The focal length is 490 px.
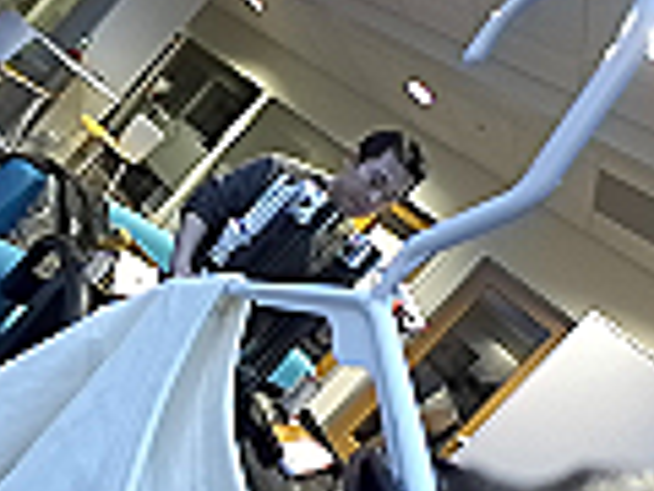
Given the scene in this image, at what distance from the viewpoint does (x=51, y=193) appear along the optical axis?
1.770 m

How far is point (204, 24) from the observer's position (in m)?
4.963

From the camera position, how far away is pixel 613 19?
7.168ft

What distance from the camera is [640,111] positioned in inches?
100.31

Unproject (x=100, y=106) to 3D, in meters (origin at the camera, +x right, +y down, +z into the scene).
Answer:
(-1.774, -1.090, 3.753)

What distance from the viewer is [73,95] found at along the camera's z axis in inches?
140.39

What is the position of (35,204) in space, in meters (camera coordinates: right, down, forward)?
(-1.069, -0.151, 1.731)

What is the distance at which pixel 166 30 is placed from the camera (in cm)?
385.3

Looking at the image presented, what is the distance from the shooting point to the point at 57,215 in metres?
1.753

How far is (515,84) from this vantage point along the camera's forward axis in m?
2.825

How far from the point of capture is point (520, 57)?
2.754 m

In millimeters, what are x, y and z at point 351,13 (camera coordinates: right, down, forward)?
(158, -1536, 3290)
